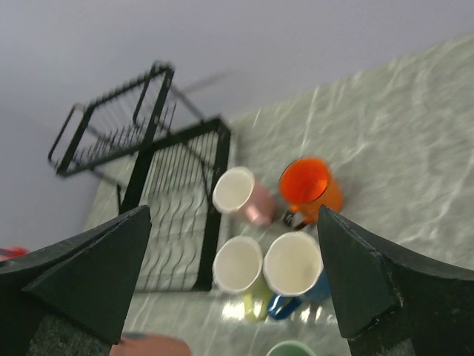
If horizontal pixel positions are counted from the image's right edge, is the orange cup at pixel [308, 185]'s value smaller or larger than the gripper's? Smaller
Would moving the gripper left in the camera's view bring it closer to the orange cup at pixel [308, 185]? No
